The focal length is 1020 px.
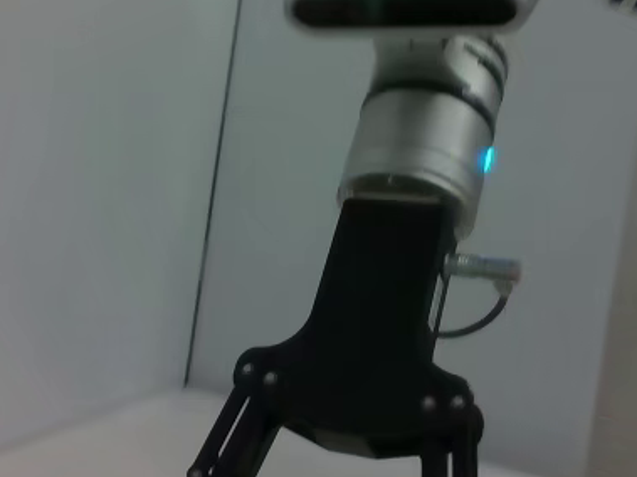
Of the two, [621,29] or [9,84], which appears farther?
[621,29]

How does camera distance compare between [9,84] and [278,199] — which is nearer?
[9,84]

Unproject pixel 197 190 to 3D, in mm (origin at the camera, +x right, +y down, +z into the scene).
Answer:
(-114, -45, 958)

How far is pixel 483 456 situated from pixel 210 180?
0.36m

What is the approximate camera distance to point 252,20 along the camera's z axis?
0.97 m

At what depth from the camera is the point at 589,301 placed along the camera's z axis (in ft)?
3.05

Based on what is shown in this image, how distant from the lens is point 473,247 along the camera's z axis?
3.093 feet

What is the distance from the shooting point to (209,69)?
937mm

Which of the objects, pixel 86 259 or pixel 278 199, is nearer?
pixel 86 259

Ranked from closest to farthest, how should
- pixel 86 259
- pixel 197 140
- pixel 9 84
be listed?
pixel 9 84
pixel 86 259
pixel 197 140

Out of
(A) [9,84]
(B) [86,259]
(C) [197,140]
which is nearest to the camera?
(A) [9,84]

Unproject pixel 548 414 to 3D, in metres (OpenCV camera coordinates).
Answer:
(0.207, 0.157, 0.947)

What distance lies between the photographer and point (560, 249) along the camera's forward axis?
3.042 feet

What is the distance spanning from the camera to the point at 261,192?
3.203 ft

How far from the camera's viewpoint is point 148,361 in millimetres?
938

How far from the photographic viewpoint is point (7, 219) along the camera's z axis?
0.71m

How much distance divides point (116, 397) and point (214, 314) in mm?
139

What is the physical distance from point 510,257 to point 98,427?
0.39 metres

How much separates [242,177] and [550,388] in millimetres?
343

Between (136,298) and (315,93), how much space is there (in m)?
0.25

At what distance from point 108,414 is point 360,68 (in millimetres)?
384

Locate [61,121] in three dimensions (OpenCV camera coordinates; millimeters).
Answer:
(-189, -86, 744)

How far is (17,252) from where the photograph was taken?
72.5cm
